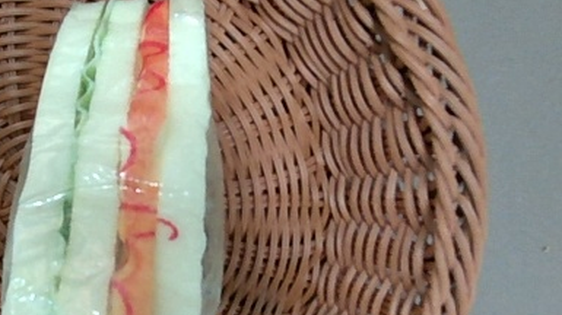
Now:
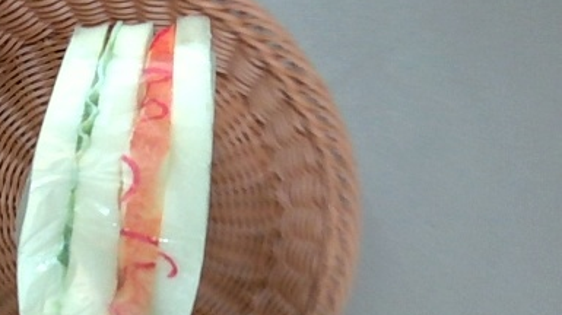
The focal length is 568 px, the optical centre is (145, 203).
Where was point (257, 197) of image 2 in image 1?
[295, 201]
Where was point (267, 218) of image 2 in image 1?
[308, 232]
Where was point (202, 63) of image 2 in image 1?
moved
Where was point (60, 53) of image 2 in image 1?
out of view
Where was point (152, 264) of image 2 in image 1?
moved
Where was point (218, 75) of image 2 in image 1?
[245, 5]
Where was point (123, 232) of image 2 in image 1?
moved
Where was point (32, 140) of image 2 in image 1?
out of view
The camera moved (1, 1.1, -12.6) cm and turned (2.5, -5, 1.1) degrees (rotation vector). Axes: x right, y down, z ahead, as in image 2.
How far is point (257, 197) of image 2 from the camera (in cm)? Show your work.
Same point in image 1: (295, 201)
Lens distortion: small
Corrected for the turn = (295, 201) rotated by (-2.5, 5, -1.1) degrees = (350, 223)
Parallax in x = 350 - 257 = 93 px
Pixels from centre = 350 - 145 = 205 px
Depth = (focal length × move right - pixels from centre × move ahead) / parallax = (568 × 1 - 205 × (-12.6)) / 93 = (568 - (-2583)) / 93 = 3151 / 93 = 33.9 cm
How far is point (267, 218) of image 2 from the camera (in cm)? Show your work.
Same point in image 1: (308, 232)
Lens distortion: small
Corrected for the turn = (308, 232) rotated by (-2.5, 5, -1.1) degrees = (365, 254)
Parallax in x = 365 - 267 = 98 px
Pixels from centre = 365 - 145 = 220 px
Depth = (focal length × move right - pixels from centre × move ahead) / parallax = (568 × 1 - 220 × (-12.6)) / 98 = (568 - (-2772)) / 98 = 3340 / 98 = 34.1 cm
